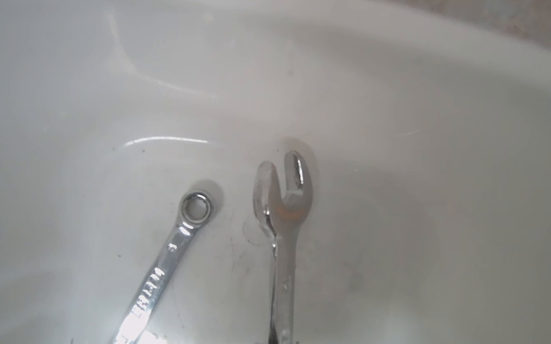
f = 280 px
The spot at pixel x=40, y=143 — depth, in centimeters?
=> That's 8.9 cm.
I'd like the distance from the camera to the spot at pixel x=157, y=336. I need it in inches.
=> About 4.0 in from the camera.
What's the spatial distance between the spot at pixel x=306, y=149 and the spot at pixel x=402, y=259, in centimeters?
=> About 5.4 cm.
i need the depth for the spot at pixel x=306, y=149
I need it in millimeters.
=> About 101 mm.
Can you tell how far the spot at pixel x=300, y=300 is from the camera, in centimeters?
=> 10.5 cm, roughly.
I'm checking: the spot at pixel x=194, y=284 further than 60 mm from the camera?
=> Yes.
